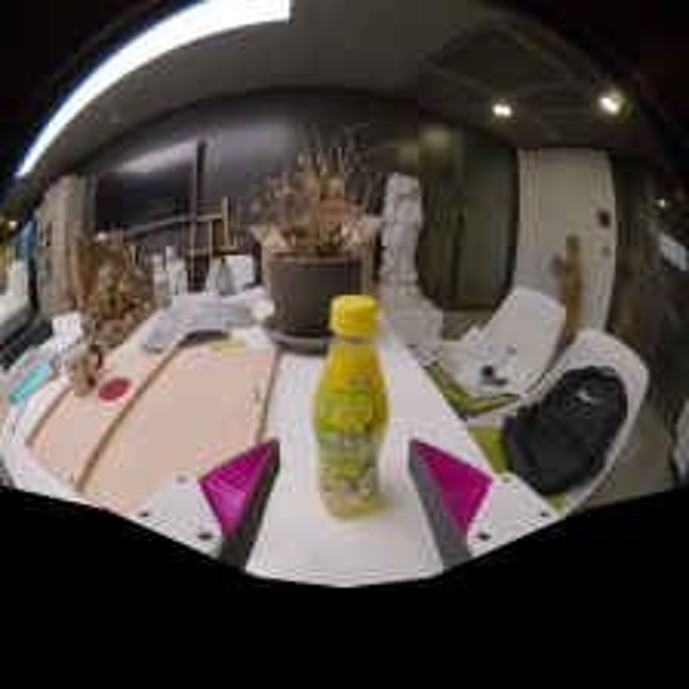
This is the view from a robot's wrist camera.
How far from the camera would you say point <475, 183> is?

8.8 ft

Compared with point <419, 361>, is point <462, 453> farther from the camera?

no

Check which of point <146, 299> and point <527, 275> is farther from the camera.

point <527, 275>

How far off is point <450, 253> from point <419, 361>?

7.9 ft

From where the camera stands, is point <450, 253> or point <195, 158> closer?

point <195, 158>

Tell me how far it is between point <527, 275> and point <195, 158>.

14.4 ft

